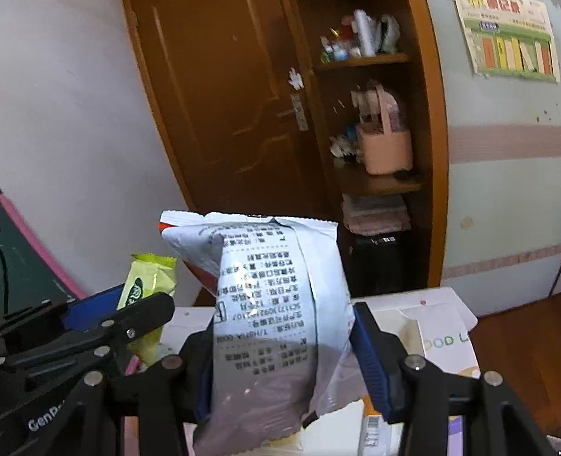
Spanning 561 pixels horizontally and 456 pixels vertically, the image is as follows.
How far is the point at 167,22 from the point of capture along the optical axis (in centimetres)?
110.3

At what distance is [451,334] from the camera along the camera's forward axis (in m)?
0.394

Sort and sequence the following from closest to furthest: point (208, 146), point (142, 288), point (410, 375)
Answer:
point (410, 375)
point (142, 288)
point (208, 146)

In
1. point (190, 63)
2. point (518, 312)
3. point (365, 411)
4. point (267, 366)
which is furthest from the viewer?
point (190, 63)

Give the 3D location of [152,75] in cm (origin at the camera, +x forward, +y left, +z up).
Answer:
(127.6, 72.6, 86.0)

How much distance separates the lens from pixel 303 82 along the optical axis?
3.981 feet

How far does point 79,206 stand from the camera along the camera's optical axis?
34.83 inches

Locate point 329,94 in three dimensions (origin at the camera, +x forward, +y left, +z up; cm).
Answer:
(122.1, -23.2, 64.9)

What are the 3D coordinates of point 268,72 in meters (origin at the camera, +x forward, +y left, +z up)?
(1.218, 0.064, 0.770)

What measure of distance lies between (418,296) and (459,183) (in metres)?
0.471

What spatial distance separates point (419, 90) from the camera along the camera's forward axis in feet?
2.137

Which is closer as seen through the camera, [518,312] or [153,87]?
[518,312]

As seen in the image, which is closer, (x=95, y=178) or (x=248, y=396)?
(x=248, y=396)

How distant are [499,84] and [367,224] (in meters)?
0.774

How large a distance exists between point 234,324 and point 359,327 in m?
0.046

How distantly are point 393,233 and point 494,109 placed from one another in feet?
2.232

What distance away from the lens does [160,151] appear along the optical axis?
4.727 feet

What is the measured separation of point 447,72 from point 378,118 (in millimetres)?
305

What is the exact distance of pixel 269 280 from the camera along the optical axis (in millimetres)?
92

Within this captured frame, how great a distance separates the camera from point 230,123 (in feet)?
4.554

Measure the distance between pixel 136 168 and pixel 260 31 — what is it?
91.6 centimetres

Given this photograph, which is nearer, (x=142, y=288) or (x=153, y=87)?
(x=142, y=288)

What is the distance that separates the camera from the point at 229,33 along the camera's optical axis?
112.8 centimetres
